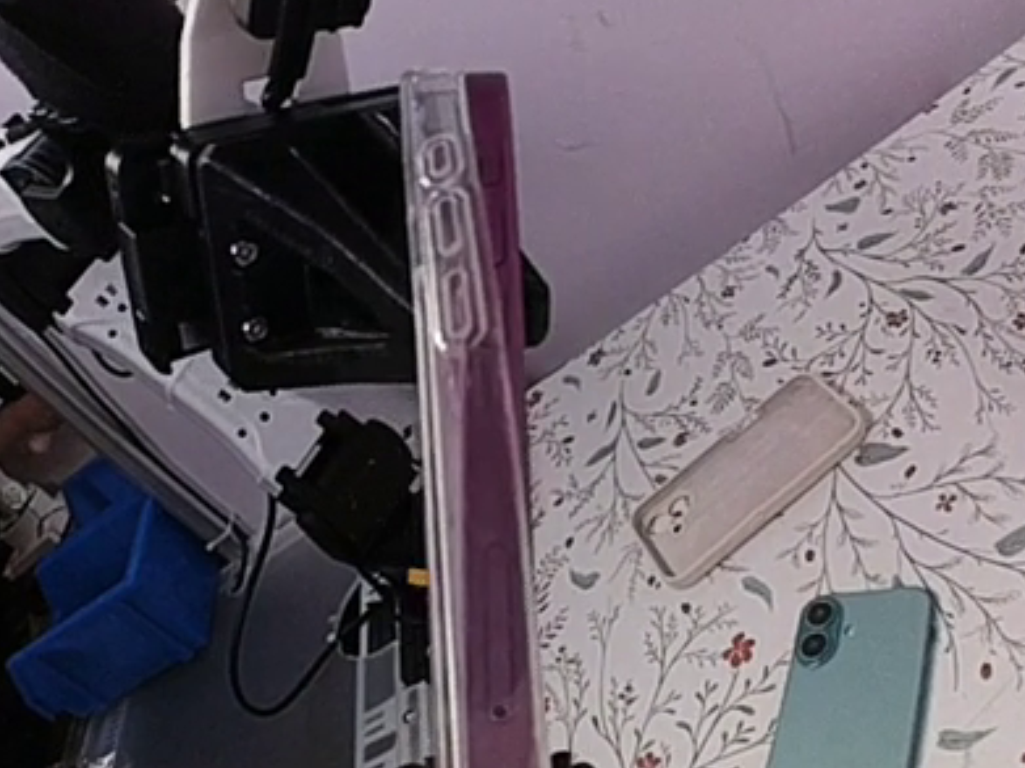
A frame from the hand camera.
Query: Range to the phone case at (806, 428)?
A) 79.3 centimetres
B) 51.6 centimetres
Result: B) 51.6 centimetres
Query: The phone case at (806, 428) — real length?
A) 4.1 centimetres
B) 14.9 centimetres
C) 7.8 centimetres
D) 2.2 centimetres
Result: B) 14.9 centimetres
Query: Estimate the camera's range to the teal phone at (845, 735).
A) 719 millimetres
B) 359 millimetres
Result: B) 359 millimetres
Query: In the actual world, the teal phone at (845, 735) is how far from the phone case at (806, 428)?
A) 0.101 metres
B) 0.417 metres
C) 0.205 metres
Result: C) 0.205 metres
